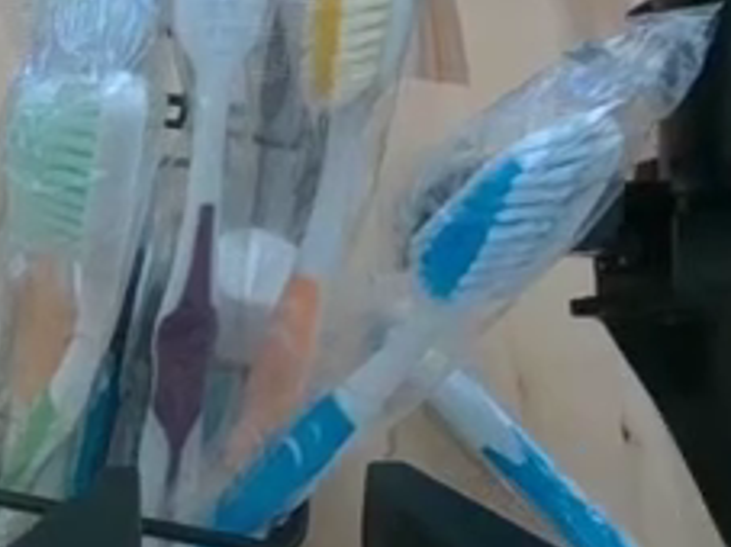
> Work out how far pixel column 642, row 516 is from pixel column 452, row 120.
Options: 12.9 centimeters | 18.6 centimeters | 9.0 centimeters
18.6 centimeters
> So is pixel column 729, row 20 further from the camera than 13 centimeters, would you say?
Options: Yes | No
Yes
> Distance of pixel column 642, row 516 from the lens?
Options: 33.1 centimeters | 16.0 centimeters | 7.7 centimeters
33.1 centimeters
